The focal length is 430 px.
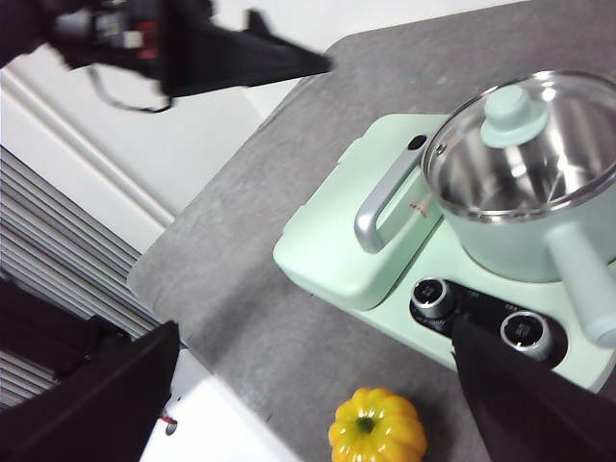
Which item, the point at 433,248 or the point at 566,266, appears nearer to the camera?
the point at 566,266

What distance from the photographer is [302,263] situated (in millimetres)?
477

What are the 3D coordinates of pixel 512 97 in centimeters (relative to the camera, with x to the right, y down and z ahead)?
(14.3, -9.6, 31.7)

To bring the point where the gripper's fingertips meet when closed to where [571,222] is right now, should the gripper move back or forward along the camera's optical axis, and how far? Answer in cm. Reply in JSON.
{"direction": "forward", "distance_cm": 17.5}

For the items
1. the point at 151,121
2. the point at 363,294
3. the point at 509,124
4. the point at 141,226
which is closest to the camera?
the point at 509,124

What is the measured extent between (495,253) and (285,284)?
0.32m

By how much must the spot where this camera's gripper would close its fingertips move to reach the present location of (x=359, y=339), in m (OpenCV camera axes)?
(0.048, 0.093, 0.361)

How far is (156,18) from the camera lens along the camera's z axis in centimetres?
28.6

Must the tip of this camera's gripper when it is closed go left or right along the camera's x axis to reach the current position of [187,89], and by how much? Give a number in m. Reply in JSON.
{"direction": "left", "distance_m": 0.094}

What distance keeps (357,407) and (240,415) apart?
19.0 cm

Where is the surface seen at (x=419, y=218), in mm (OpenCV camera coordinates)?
(104, -12, 436)

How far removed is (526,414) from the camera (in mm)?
86

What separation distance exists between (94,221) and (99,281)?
214 millimetres

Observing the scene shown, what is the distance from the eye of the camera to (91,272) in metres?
1.48

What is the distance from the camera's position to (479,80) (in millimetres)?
669

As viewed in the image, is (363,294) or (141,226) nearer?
(363,294)

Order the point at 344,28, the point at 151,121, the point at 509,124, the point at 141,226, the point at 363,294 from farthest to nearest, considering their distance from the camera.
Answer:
1. the point at 141,226
2. the point at 151,121
3. the point at 344,28
4. the point at 363,294
5. the point at 509,124

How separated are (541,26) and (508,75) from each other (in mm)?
113

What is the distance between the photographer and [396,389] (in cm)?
42.5

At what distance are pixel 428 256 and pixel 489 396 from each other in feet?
1.11

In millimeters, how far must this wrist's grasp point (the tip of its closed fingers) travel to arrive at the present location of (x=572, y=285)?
228

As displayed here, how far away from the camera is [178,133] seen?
149.7 cm

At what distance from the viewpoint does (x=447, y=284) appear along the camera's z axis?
15.04 inches

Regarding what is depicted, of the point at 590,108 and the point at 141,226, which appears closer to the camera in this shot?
the point at 590,108

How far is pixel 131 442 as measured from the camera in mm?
97

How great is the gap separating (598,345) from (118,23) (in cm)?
37.4

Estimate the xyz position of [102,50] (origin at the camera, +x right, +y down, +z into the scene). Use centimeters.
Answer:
(-15.5, -13.0, 31.6)
